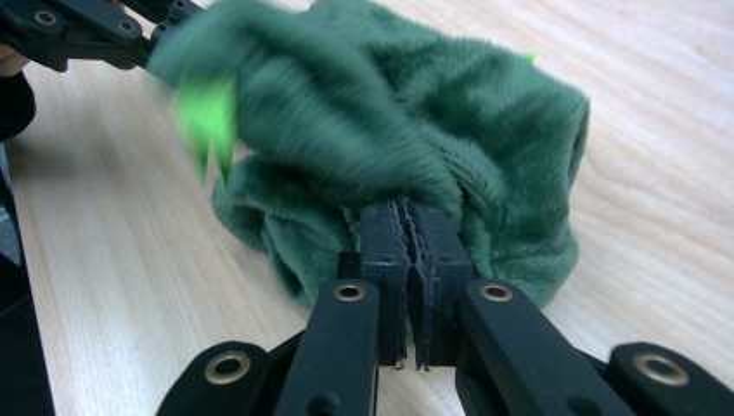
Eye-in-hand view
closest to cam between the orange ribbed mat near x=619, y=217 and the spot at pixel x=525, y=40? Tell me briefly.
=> This photo doesn't show any orange ribbed mat.
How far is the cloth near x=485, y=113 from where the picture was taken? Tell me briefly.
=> Close to 12.9 cm.
